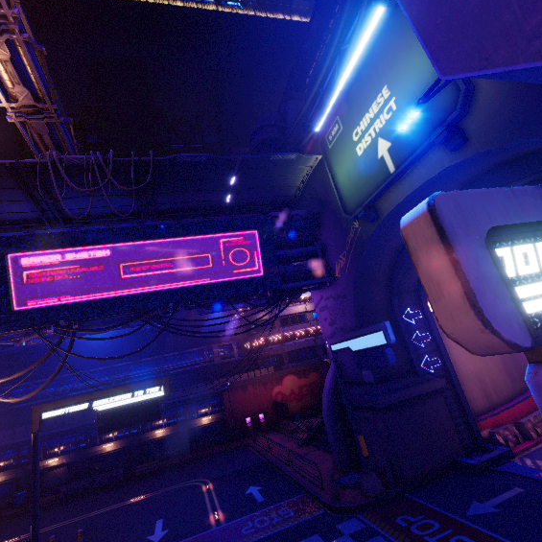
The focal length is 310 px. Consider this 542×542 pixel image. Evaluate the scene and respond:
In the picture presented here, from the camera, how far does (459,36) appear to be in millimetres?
5124

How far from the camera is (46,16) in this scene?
177ft

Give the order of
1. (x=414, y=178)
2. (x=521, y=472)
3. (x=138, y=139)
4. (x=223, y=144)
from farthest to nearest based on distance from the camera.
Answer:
(x=223, y=144) → (x=138, y=139) → (x=521, y=472) → (x=414, y=178)

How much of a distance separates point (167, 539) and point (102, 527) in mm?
6725

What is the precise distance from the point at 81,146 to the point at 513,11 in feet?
258

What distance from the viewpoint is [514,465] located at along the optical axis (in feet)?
48.5

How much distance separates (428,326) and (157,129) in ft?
241

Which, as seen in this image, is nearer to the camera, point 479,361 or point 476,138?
point 476,138

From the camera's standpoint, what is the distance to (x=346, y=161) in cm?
1565

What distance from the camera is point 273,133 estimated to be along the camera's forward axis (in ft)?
74.7

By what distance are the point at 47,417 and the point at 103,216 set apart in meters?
9.21

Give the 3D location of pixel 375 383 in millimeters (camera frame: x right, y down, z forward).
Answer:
(5646, 6074, 17029)

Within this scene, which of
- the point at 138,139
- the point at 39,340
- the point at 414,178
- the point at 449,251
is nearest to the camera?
the point at 449,251

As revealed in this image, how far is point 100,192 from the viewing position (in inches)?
538

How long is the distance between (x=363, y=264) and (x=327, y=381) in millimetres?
8272

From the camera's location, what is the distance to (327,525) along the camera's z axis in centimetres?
1344

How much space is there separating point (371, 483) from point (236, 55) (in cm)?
7855

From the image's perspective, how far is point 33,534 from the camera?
10.9 meters

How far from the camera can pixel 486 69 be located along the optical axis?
481 centimetres

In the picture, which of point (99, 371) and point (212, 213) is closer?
point (212, 213)

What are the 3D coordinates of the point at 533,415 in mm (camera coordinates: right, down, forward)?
(14644, 8064, 17876)

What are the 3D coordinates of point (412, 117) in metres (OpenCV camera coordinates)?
(4.28, -4.66, 9.38)

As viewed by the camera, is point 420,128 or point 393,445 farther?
point 393,445
